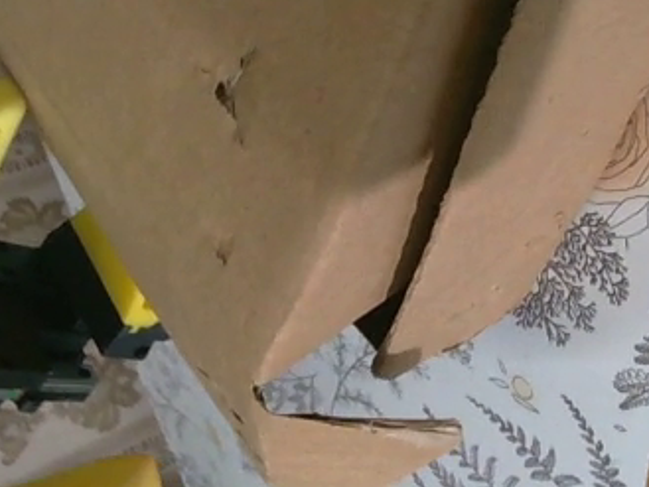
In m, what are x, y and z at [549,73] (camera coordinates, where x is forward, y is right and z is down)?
(0.115, 0.035, -0.026)

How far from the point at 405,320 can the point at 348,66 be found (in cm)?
6.0

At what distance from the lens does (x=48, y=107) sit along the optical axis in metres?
0.211

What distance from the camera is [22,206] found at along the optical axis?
26.17 inches

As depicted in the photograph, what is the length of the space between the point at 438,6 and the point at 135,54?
0.275ft

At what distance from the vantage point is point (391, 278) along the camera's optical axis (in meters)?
0.154

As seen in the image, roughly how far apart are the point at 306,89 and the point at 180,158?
0.046 metres

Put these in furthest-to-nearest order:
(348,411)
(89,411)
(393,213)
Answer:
(89,411) → (348,411) → (393,213)

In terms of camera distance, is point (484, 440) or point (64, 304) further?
point (64, 304)

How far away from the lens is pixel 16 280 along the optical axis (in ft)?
0.963

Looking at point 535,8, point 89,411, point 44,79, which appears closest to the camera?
point 535,8

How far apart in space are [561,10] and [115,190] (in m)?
0.124

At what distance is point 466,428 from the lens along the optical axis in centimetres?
25.4

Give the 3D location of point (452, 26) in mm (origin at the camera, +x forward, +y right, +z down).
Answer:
(103, 18, -30)

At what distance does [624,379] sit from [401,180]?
0.312 ft

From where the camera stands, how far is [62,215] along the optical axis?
678 mm

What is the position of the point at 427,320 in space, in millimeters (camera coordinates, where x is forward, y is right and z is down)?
(162, 22, 16)

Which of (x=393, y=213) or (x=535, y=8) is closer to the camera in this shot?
(x=535, y=8)

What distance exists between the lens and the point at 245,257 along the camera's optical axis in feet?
0.490

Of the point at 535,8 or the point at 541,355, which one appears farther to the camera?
the point at 541,355

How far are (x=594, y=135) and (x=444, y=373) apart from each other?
125 millimetres

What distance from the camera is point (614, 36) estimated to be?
0.119 meters

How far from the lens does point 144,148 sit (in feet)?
0.563
